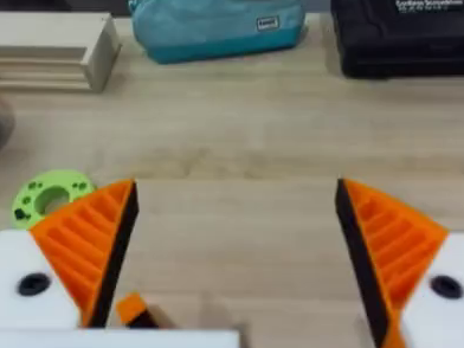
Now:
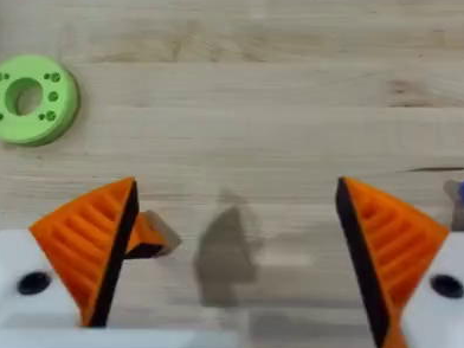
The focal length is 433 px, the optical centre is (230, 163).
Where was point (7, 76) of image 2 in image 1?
[41, 185]
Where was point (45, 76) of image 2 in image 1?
[73, 185]
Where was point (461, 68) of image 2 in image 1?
[431, 186]
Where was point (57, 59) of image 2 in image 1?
[85, 174]
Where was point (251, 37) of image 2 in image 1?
[251, 161]
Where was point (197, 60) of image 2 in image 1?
[204, 178]
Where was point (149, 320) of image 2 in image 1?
out of view
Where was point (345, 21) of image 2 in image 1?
[329, 150]
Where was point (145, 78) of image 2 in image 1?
[158, 191]
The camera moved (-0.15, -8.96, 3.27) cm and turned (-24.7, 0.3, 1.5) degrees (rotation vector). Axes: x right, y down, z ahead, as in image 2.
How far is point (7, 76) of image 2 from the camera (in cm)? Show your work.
Same point in image 1: (41, 185)
Lens distortion: small
Corrected for the turn = (41, 185) rotated by (24.7, -0.3, -1.5) degrees = (22, -5)
Parallax in y = -5 − 76 = -81 px
Pixels from centre = -5 − 163 = -168 px
Depth = (focal length × move down − pixels from centre × move ahead) / parallax = (433 × (-8.96) − (-168) × 3.27) / (-81) = (-3879.68 − (-549.36)) / (-81) = -3330.32 / (-81) = 41.1 cm
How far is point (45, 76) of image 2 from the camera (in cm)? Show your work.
Same point in image 1: (73, 185)
Lens distortion: small
Corrected for the turn = (73, 185) rotated by (24.7, -0.3, -1.5) degrees = (57, -6)
Parallax in y = -6 − 76 = -82 px
Pixels from centre = -6 − 163 = -169 px
Depth = (focal length × move down − pixels from centre × move ahead) / parallax = (433 × (-8.96) − (-169) × 3.27) / (-82) = (-3879.68 − (-552.63)) / (-82) = -3327.05 / (-82) = 40.6 cm
